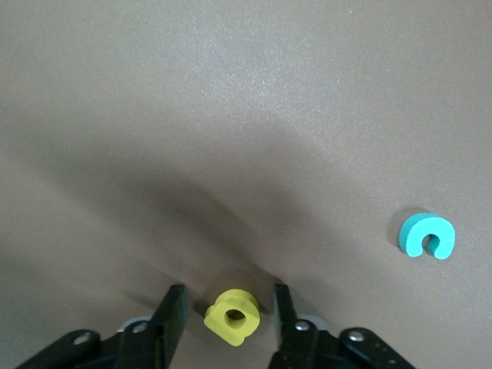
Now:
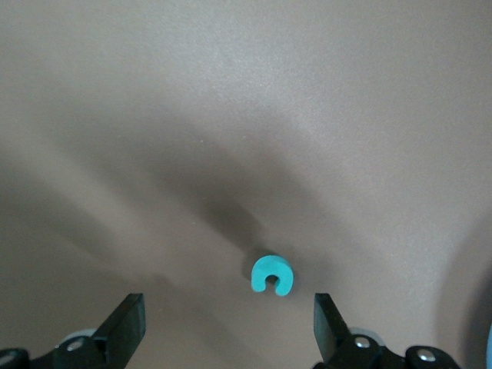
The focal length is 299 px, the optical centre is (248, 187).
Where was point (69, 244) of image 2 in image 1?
[182, 223]
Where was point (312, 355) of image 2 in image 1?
[474, 334]
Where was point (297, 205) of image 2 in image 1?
[452, 147]
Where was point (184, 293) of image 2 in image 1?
[320, 270]
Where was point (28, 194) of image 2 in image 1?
[133, 165]
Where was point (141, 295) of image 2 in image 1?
on the gripper
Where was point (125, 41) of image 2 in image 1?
out of view
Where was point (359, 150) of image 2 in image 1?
out of view
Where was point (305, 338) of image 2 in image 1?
[465, 313]
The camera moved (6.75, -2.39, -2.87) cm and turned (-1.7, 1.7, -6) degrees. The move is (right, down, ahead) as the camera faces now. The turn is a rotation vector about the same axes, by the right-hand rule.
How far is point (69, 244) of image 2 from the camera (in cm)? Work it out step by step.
In image 1: (182, 223)
Lens distortion: small
Corrected for the turn = (182, 223) rotated by (1.7, -1.7, 6) degrees = (170, 207)
Parallax in x = 170 - 69 = 101 px
Pixels from centre = 170 - 248 = -78 px
Depth = (focal length * move right - pixels from centre * move ahead) / parallax = (299 * 6.75 - (-78) * (-2.87)) / 101 = (2018.25 - 223.86) / 101 = 1794.39 / 101 = 17.8 cm
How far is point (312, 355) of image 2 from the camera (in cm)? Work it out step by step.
In image 1: (474, 334)
Lens distortion: small
Corrected for the turn = (474, 334) rotated by (1.7, -1.7, 6) degrees = (442, 342)
Parallax in x = 442 - 312 = 130 px
Pixels from centre = 442 - 248 = 194 px
Depth = (focal length * move right - pixels from centre * move ahead) / parallax = (299 * 6.75 - 194 * (-2.87)) / 130 = (2018.25 - (-556.78)) / 130 = 2575.03 / 130 = 19.8 cm
